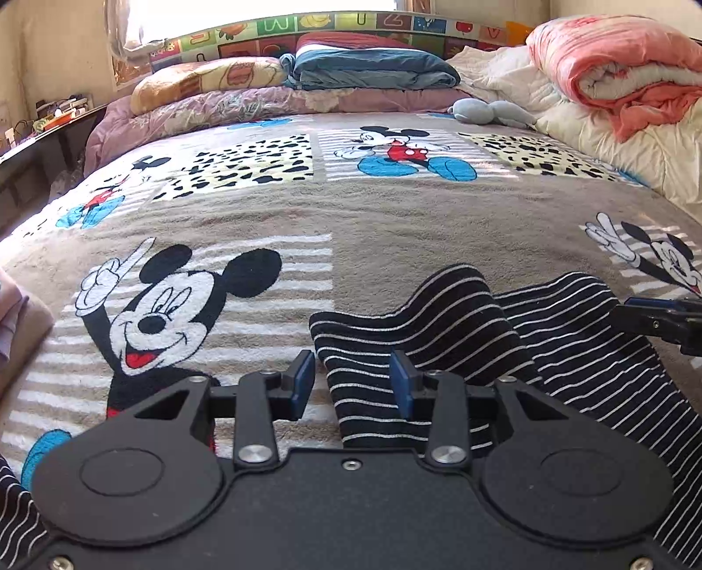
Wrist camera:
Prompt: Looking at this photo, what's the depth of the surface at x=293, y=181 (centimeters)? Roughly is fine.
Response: 45 cm or so.

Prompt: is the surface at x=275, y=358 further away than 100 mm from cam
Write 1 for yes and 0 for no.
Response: 1

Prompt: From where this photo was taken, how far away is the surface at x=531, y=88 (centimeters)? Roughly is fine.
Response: Looks like 84 cm.

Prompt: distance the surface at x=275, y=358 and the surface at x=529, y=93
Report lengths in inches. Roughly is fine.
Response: Straight line: 45 in.

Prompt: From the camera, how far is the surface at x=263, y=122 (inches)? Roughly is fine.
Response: 33 in or so.

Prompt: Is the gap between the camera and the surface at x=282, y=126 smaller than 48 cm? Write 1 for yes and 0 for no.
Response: 0

